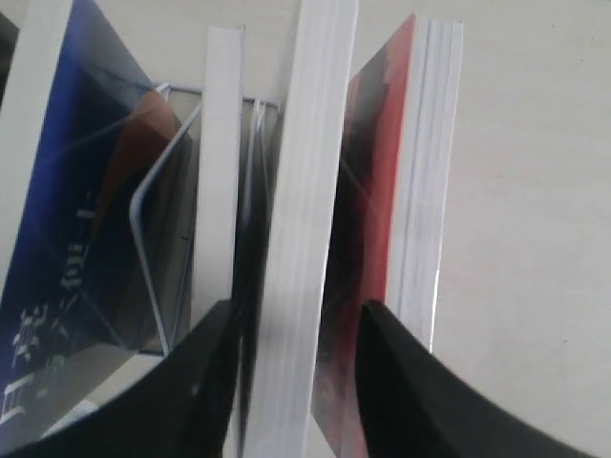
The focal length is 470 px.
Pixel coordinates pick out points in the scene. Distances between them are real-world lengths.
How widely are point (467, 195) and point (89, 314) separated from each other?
0.928ft

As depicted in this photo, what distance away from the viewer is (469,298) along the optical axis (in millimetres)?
362

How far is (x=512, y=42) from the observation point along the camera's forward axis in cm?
38.3

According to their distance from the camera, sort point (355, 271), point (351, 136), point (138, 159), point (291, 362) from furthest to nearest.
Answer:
point (138, 159) → point (351, 136) → point (355, 271) → point (291, 362)

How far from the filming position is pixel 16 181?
128 millimetres

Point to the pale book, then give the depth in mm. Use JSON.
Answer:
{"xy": [310, 190], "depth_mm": 136}

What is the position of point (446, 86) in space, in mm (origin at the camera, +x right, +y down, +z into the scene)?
(43, -37, 144)

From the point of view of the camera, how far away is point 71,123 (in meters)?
0.146

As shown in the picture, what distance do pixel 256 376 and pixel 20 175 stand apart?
84mm

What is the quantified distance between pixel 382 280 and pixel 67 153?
4.11 inches

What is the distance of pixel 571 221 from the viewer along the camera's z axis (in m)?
0.377

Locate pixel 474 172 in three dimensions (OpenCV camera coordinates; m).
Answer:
(0.134, -0.029, 0.371)

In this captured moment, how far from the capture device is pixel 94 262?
186 mm

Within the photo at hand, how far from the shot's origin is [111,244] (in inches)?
7.99

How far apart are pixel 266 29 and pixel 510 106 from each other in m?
0.201

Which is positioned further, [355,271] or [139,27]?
[139,27]

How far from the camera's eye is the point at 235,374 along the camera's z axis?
108mm

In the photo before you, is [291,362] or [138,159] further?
[138,159]
